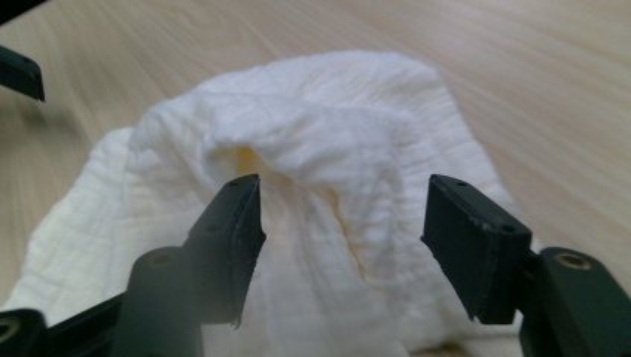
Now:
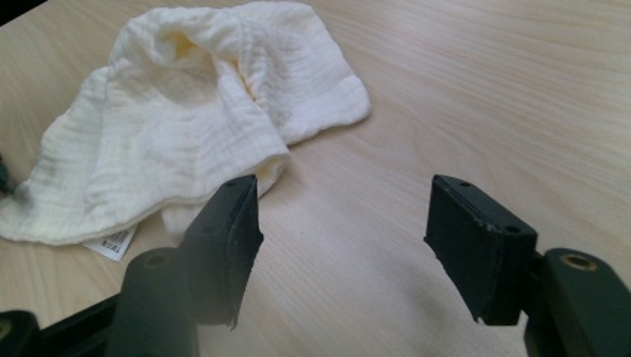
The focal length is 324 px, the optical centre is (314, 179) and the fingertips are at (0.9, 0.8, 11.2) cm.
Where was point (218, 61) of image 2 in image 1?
[305, 192]
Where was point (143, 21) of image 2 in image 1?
[185, 113]
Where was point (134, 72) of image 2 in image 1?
[166, 172]
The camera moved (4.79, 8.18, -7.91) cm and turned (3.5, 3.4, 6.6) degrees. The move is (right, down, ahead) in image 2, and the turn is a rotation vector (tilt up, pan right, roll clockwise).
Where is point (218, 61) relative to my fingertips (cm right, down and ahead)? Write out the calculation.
Same point in image 1: (305, 192)
Lens distortion: small
Corrected for the turn = (305, 192) rotated by (-3.5, -3.4, -6.6) degrees = (288, 214)
Disparity in y = 214 - 61 = 153 px
Pixels from centre = 214 - 179 = 35 px
Depth = (focal length * move down - pixels from centre * move ahead) / disparity = (324 * 8.18 - 35 * (-7.91)) / 153 = (2650.32 - (-276.85)) / 153 = 2927.17 / 153 = 19.1 cm
Right of the camera = (x - centre x) * depth / focal length = (218 - 314) * 19.1 / 324 = -5.7 cm
Down from the camera = (y - centre y) * depth / focal length = (61 - 179) * 19.1 / 324 = -7.0 cm
Offset = (right, down, depth) - fingertips = (-5.7, -7.0, 19.1) - (0.9, 0.8, 11.2) = (-6.6, -7.8, 7.9) cm
Would the fingertips close on that exact spot? no
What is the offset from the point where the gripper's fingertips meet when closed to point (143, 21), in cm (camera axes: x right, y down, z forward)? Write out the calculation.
Same point in image 1: (185, 113)
Lens distortion: small
Corrected for the turn = (185, 113) rotated by (-3.5, -3.4, -6.6) degrees = (158, 148)
Disparity in y = 148 - 21 = 127 px
Pixels from centre = 148 - 179 = -31 px
Depth = (focal length * move down - pixels from centre * move ahead) / disparity = (324 * 8.18 - (-31) * (-7.91)) / 127 = (2650.32 - 245.21) / 127 = 2405.11 / 127 = 18.9 cm
Right of the camera ~ -10.1 cm
Down from the camera ~ -9.3 cm
Offset = (right, down, depth) - fingertips = (-10.1, -9.3, 18.9) - (0.9, 0.8, 11.2) = (-11.0, -10.1, 7.7) cm
Would the fingertips close on that exact spot? no
